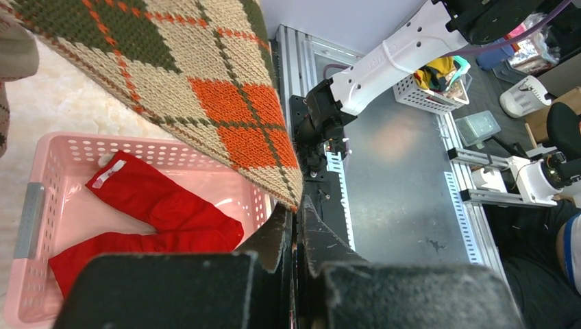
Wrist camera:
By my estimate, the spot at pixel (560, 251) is 865 millimeters from the camera.
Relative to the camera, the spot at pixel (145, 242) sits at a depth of 403 millimeters.
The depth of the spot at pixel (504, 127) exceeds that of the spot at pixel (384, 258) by 2359 millimeters.
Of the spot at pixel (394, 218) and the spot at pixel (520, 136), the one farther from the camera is the spot at pixel (520, 136).
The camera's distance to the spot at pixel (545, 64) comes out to 3361 millimeters.
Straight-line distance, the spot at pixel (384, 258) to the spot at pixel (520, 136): 3312 millimeters.
